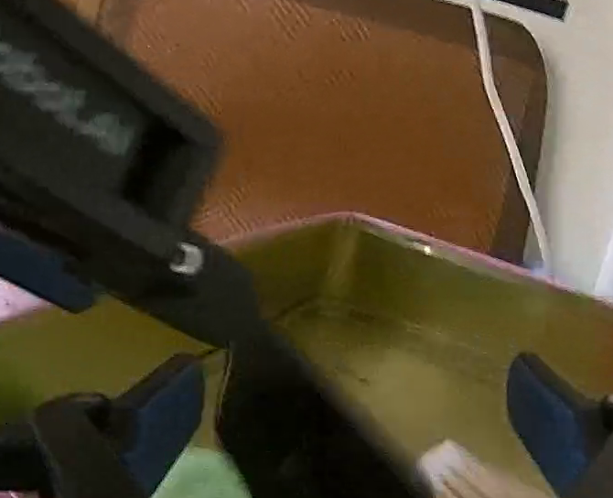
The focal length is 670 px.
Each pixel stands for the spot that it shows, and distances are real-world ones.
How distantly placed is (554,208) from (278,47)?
26.8 cm

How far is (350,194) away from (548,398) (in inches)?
16.16

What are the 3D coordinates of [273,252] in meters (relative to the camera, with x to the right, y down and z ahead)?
(-0.016, 0.002, 0.328)

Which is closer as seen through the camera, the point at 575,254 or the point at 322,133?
the point at 322,133

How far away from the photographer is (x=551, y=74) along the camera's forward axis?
521 mm

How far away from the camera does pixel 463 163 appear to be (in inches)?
19.89

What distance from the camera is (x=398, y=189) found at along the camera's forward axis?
1.671ft

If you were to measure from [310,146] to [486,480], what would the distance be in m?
0.33

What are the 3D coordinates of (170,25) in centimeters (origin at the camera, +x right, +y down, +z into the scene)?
(-10.3, -16.5, 48.1)

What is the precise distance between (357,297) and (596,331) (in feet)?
0.46

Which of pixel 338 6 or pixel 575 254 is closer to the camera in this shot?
pixel 338 6

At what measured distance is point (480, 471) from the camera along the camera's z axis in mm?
225

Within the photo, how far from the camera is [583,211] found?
0.55 m

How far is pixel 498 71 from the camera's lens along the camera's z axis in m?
0.49

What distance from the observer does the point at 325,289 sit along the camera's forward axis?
1.302 feet

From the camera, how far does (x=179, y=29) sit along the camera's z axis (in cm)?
48.2

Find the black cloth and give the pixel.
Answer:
(316, 441)
